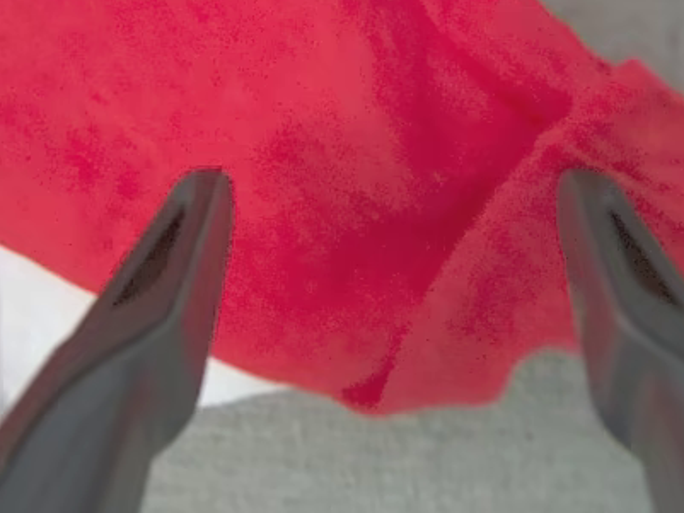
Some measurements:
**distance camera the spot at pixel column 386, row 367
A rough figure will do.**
Around 14 cm.

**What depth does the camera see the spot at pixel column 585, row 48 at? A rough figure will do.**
Around 12 cm.

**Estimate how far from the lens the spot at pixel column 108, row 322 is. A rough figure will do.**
Around 8 cm.

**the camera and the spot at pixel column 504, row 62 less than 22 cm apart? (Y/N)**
Y.

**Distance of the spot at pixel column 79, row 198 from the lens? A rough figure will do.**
Around 14 cm.

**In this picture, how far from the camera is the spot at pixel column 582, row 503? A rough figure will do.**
Around 15 cm.

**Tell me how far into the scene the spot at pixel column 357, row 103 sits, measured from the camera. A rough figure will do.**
Around 12 cm.

